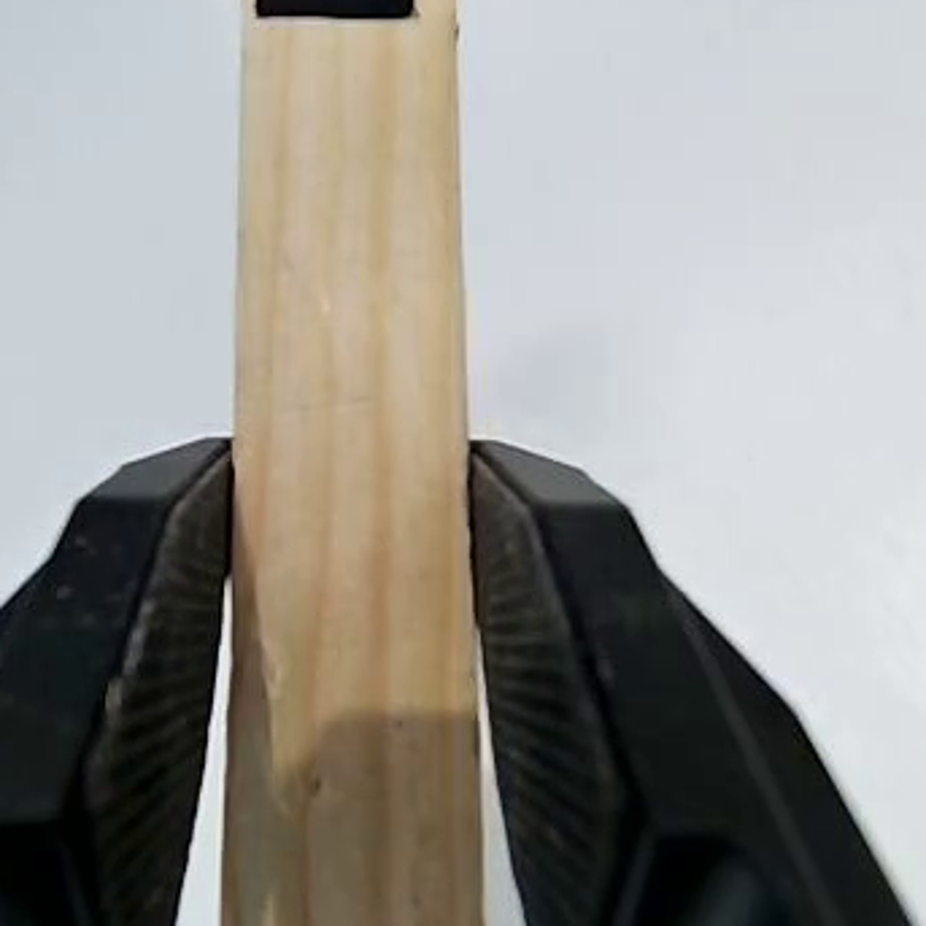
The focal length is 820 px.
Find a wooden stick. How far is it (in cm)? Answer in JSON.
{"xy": [349, 878], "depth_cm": 8.4}
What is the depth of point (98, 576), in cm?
6.7
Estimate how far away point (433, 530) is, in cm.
9.2
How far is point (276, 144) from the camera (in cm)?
10.3
